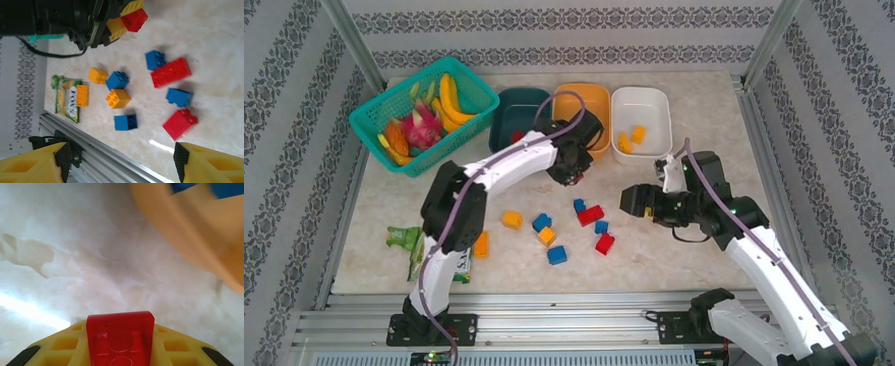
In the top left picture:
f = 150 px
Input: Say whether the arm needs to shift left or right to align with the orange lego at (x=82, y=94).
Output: left
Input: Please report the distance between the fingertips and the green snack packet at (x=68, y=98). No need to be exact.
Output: 438 mm
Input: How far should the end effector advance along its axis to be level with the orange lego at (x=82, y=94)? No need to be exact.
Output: 328 mm
